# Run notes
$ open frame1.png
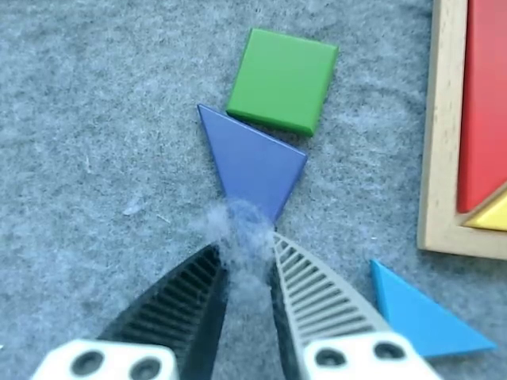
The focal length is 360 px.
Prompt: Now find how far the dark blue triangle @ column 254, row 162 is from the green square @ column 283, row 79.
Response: 3.3 cm

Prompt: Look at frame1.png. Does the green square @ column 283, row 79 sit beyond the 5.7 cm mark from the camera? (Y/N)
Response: Y

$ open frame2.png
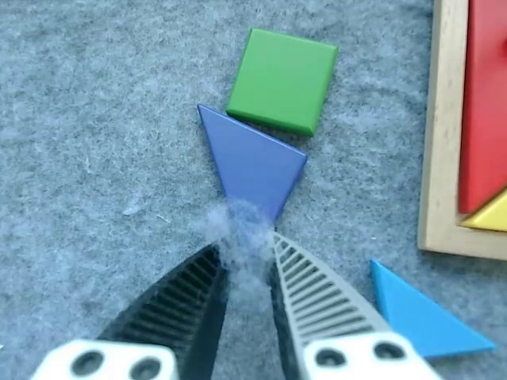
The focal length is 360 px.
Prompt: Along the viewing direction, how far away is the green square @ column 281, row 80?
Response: 13.3 cm

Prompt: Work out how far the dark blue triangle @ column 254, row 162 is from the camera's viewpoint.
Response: 13.1 cm

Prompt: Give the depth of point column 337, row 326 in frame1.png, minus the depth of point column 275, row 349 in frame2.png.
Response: -4.6 cm

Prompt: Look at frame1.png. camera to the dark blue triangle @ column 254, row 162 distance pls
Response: 13.1 cm

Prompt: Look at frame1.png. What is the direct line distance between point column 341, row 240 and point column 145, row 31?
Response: 11.7 cm

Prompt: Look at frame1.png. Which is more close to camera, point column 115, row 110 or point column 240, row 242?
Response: point column 240, row 242

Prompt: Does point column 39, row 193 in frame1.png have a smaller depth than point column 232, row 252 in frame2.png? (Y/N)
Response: N

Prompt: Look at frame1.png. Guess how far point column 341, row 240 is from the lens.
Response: 13.2 cm

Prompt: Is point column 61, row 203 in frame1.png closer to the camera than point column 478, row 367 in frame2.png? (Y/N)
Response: N

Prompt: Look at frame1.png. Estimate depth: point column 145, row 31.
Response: 15.2 cm

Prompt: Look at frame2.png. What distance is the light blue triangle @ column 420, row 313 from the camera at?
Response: 11.7 cm

